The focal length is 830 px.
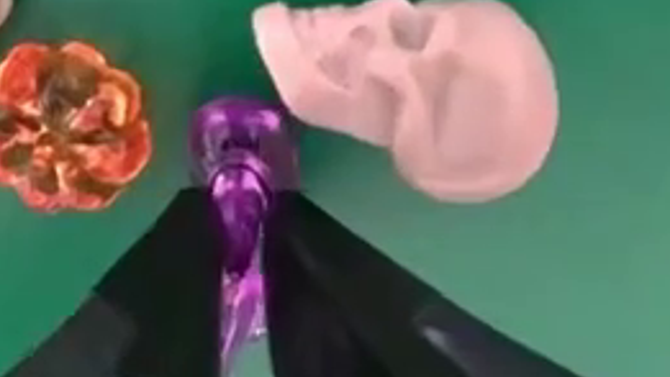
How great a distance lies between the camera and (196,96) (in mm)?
111

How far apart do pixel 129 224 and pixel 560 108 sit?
61mm

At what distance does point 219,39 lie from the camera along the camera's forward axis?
10.7cm

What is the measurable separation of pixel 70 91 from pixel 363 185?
0.04 metres

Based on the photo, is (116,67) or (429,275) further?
(429,275)

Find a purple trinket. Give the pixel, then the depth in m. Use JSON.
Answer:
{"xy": [237, 173], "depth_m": 0.107}

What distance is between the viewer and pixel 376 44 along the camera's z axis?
0.10m

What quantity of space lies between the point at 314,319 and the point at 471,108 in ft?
0.10

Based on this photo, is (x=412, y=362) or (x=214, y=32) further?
(x=214, y=32)

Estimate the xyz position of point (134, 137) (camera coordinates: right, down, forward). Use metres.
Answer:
(-0.026, -0.007, 0.106)

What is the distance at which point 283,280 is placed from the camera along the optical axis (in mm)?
92

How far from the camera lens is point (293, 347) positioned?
89 millimetres

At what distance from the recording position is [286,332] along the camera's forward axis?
9.3 cm

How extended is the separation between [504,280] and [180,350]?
7.4 cm

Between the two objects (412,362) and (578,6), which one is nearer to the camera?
(412,362)

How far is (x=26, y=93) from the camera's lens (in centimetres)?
10.2

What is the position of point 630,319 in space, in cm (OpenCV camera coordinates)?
(4.2, 1.9, 13.6)

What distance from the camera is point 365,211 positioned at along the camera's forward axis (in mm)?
122
